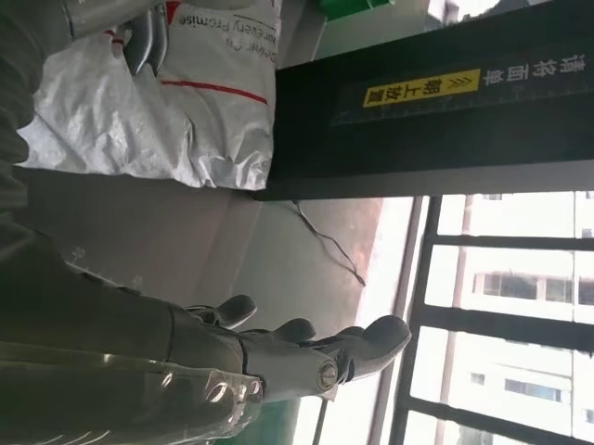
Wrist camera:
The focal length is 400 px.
(1) Now determine: the point at (225,241) or the point at (422,156), which is farther from the camera?
Solution: point at (225,241)
(2) Tell me the distance from the camera to the point at (548,87). I need it in centimeters. Digits only.
Solution: 23.0
(3) what depth is the point at (308,103) at
I need it in centimeters. Digits only.
Solution: 35.0
(4) What is the direct line distance between the point at (548,87) and the point at (434,167), in centimeters? Digits only.
Solution: 7.7
(5) Report the point-to-point distance between the point at (183,283) and the point at (225,241). I need it in centimeters. Digits only.
Solution: 5.5
(6) In the actual world, the point at (236,203) is how far from the point at (308,103), in centimeters? Digits only.
Solution: 10.9
(7) Is the point at (434,167) less than 10cm out from the lens?
Solution: Nope
